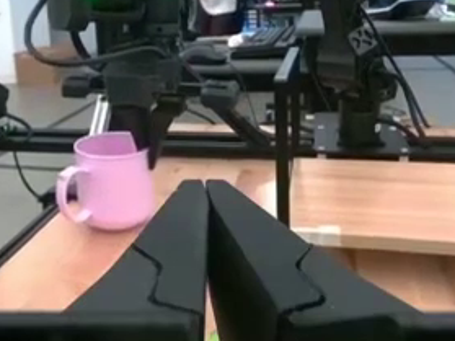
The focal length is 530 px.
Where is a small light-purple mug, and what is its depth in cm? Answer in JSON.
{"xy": [108, 180], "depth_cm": 55.1}
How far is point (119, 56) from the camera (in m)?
0.507
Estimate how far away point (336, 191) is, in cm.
54.1
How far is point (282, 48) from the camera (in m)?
1.293
